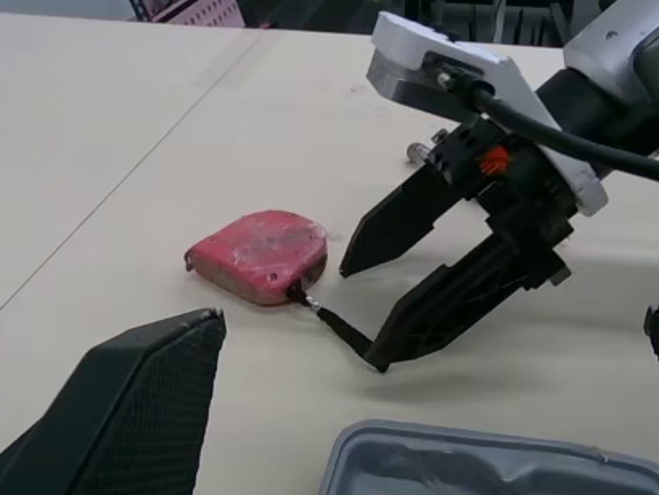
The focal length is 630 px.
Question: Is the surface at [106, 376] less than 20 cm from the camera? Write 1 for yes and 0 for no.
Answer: 1

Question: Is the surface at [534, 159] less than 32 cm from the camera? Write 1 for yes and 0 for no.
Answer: 1

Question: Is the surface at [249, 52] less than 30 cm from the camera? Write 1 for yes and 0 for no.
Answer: 0

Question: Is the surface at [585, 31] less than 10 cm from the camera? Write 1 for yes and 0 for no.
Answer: 0

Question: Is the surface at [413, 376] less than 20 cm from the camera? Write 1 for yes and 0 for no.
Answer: 0

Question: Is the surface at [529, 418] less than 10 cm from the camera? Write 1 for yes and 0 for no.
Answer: 0

